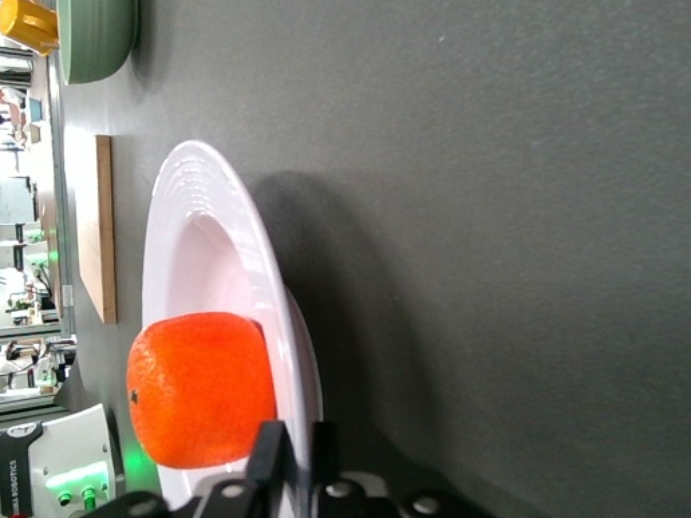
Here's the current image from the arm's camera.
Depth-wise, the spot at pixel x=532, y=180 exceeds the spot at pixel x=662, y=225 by 2.2 centimetres.
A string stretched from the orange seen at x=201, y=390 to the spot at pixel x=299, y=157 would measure 9.7 centimetres.
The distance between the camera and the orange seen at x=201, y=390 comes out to 18.7 centimetres.
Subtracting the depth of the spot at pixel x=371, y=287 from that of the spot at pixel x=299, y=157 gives 3.7 centimetres.
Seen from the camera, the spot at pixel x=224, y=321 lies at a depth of 20.7 centimetres.
